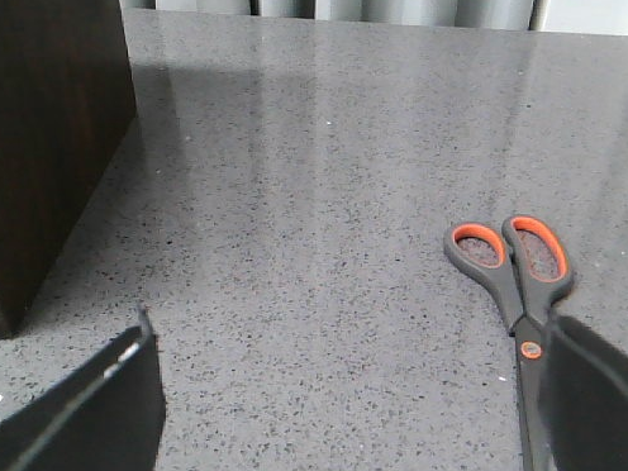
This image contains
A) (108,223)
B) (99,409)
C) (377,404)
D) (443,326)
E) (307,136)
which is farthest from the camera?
(307,136)

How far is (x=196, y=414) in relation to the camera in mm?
310

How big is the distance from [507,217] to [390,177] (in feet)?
0.30

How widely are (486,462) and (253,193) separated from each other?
0.792 feet

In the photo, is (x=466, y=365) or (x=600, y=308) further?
(x=600, y=308)

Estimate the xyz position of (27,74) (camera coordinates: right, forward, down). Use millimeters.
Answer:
(-152, 337, -86)

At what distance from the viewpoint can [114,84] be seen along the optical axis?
0.47 meters

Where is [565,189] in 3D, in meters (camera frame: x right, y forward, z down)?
(0.191, 0.460, -0.035)

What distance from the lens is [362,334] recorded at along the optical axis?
348mm

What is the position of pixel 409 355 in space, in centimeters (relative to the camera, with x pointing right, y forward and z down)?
(5.2, 33.8, 6.5)

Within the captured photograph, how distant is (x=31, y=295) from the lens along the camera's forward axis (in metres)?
0.36

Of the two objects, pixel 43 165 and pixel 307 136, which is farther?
pixel 307 136

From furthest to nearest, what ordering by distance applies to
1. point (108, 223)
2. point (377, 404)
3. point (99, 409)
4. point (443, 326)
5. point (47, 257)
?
point (108, 223), point (47, 257), point (443, 326), point (377, 404), point (99, 409)

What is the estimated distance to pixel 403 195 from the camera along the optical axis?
17.74 inches

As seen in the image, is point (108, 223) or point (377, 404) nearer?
point (377, 404)

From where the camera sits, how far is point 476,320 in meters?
0.36

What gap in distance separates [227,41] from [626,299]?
1.550 ft

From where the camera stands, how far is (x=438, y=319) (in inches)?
14.06

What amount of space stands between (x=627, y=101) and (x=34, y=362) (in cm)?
53.8

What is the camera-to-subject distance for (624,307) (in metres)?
0.37

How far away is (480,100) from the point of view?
1.867 ft

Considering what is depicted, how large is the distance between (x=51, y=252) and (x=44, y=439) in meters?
0.33

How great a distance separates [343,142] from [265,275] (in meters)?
0.17
